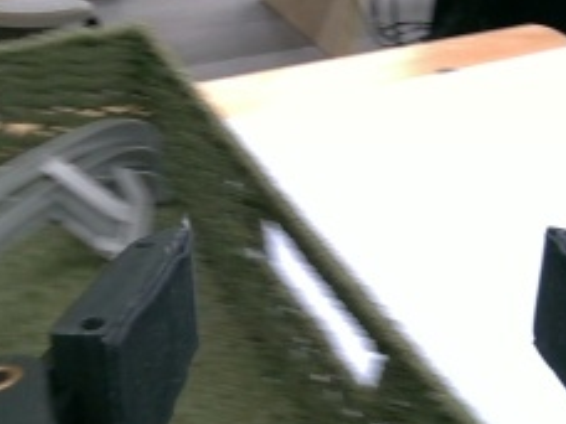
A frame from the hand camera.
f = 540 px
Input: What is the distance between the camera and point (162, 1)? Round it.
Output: Around 2.0 meters.
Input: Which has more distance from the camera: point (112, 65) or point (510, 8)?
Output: Point (510, 8).
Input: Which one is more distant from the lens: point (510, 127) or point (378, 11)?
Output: Point (378, 11).
